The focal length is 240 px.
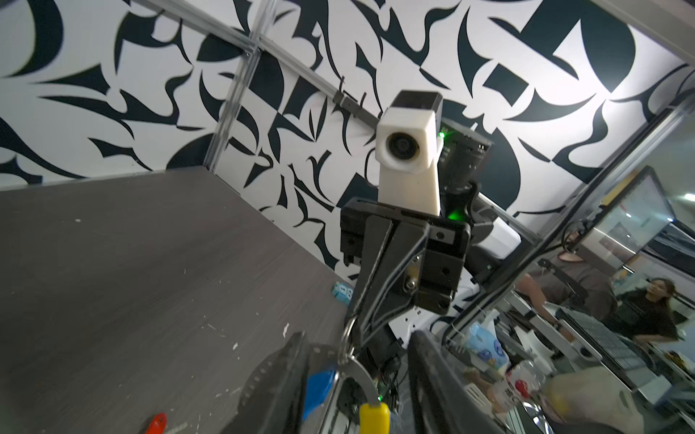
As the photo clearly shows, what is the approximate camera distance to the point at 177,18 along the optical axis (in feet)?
1.841

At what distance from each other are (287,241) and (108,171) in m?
0.483

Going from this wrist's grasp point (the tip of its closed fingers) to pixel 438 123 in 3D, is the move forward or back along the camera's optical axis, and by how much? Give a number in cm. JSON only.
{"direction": "forward", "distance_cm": 5.9}

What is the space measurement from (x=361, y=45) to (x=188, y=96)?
1.686 feet

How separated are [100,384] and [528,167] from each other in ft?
3.089

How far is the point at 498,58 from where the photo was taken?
628 millimetres

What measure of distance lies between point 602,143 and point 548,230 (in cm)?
23.7

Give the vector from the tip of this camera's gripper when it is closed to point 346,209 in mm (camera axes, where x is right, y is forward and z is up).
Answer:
(-7, 104, 49)

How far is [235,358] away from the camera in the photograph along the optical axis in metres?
0.444

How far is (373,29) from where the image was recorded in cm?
68.6

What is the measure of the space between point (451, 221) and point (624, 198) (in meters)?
0.569

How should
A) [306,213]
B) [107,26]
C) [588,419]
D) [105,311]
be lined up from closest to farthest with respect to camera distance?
[105,311] → [107,26] → [306,213] → [588,419]

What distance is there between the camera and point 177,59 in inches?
24.06

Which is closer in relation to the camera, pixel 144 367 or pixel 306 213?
pixel 144 367

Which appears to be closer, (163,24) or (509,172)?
(163,24)

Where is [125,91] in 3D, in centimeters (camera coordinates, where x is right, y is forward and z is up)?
(-52.8, 55.3, 24.7)

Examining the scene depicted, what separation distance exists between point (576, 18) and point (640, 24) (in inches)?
5.06

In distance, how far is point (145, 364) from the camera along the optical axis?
14.56 inches

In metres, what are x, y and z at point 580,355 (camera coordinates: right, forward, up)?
(0.571, 0.621, -0.356)

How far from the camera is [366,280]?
14.7cm

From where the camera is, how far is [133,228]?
1.743 feet

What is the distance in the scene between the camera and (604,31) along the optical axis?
0.565 m

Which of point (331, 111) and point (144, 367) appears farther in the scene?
point (331, 111)

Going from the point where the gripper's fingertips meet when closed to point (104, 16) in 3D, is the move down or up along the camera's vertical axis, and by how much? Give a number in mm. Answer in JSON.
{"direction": "up", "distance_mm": 387}

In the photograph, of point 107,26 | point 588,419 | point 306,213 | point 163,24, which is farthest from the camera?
point 588,419

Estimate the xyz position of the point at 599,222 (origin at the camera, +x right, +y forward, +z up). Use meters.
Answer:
(0.514, 0.513, -0.031)

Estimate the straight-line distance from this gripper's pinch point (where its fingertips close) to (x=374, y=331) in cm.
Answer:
6.1
